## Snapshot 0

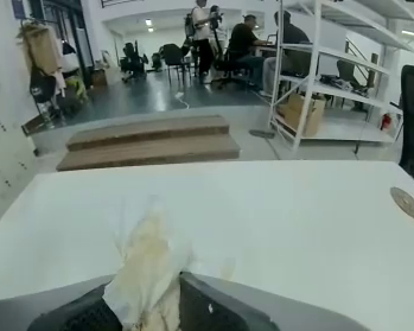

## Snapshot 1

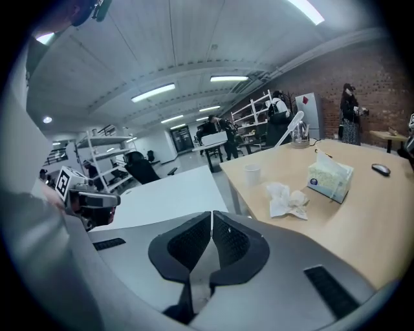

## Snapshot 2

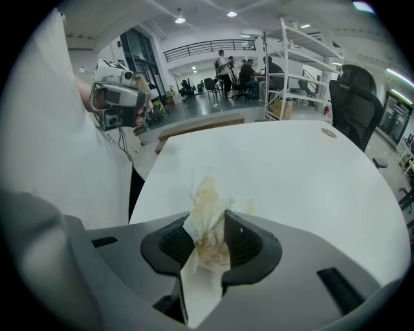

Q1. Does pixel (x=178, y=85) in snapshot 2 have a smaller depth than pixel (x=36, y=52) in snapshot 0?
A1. no

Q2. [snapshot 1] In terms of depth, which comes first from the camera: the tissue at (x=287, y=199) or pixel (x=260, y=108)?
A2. the tissue at (x=287, y=199)

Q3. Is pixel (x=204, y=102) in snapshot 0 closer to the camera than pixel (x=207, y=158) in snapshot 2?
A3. no

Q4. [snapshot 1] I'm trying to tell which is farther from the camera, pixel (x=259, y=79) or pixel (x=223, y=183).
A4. pixel (x=259, y=79)

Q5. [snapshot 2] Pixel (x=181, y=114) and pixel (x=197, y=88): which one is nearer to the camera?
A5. pixel (x=181, y=114)

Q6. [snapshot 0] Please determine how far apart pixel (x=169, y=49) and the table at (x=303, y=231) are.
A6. 3.85 meters

